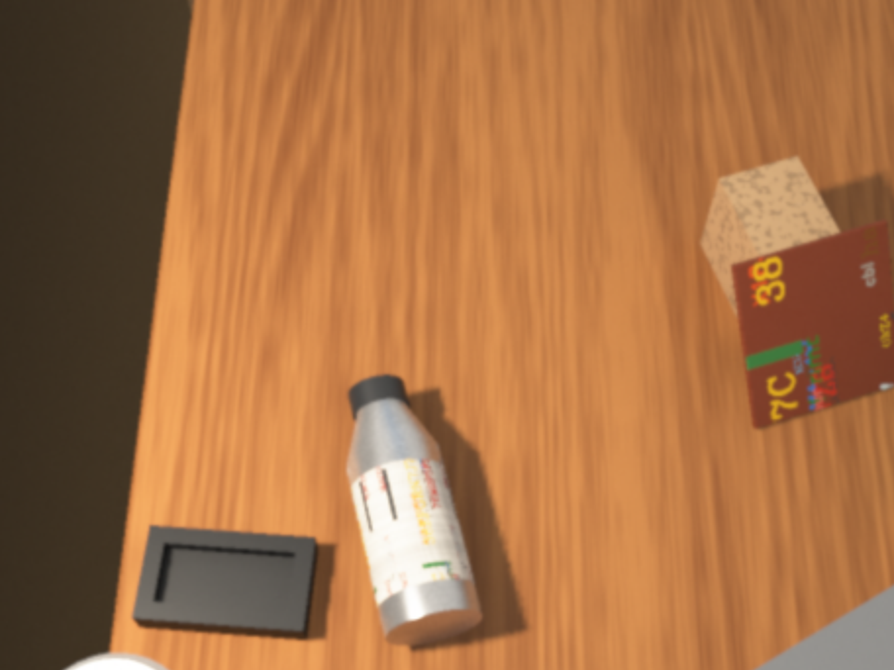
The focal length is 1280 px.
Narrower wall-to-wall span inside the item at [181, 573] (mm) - 30 millimetres
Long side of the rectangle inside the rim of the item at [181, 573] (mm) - 65 millimetres
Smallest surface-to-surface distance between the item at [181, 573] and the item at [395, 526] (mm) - 23 millimetres
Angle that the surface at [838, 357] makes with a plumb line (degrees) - 41 deg
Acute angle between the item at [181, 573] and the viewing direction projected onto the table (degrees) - 84 deg
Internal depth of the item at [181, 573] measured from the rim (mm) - 8 millimetres
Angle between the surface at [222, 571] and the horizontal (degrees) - 0 deg
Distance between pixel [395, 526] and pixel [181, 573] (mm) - 114 millimetres
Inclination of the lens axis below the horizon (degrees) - 60 deg
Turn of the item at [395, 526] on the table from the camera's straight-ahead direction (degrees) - 12 deg
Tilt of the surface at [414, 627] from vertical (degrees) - 1 deg
